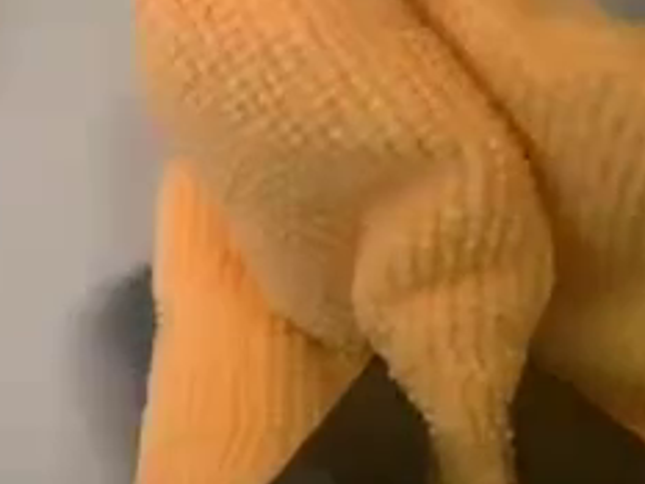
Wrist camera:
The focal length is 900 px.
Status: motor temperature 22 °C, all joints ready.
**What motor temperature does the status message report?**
22 °C

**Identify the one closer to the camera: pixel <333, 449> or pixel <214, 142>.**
Pixel <333, 449> is in front.

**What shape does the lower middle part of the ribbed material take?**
It is a rounded bulge that narrows toward the bottom.

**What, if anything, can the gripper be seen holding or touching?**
Can't tell; no gripper is clearly visible

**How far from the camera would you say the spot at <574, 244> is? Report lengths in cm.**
The spot at <574, 244> sits about 9.3 centimetres away.

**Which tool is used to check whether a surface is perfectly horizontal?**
A spirit level

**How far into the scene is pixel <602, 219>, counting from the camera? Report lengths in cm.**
9.0 centimetres.

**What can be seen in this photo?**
Folded orange textured fabric, a grey background and dark areas

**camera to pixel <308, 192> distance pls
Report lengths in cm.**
I'd estimate 9.3 centimetres.

